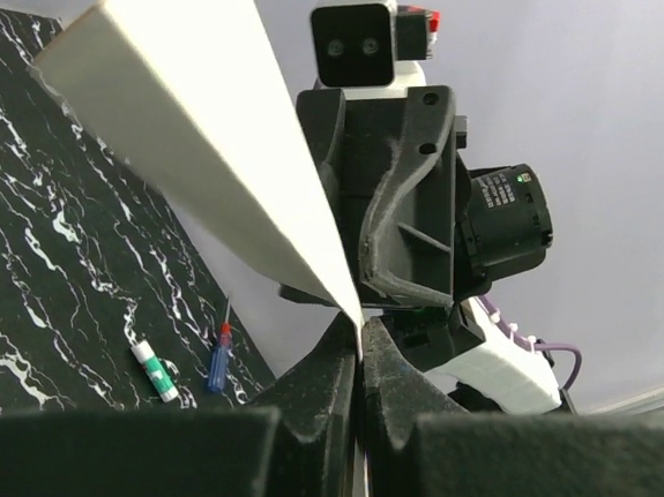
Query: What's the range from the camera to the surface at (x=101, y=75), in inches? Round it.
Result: 3
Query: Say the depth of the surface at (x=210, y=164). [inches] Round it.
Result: 4
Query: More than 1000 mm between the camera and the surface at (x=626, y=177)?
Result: No
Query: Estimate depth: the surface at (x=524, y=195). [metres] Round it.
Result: 0.29
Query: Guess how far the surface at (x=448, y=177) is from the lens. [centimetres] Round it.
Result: 22
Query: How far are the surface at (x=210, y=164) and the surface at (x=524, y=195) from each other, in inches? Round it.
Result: 9
